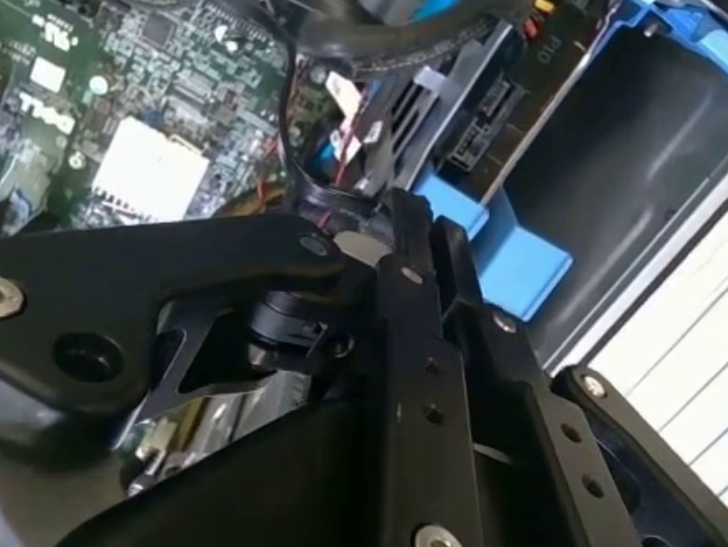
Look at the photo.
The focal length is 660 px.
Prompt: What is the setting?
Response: Inside an open computer case.

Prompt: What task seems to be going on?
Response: A gripper seems to be working on the parts inside an opened computer.

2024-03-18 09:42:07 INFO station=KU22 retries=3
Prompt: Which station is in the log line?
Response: The station is KU22.

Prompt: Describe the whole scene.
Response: A black gripper with metal fasteners reaches into an opened computer. Behind it are a green circuit board, a bundle of dark cables and some thin red wires. Bright blue plastic parts and a dark panel are on the right.

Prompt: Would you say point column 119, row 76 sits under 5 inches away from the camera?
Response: Nope

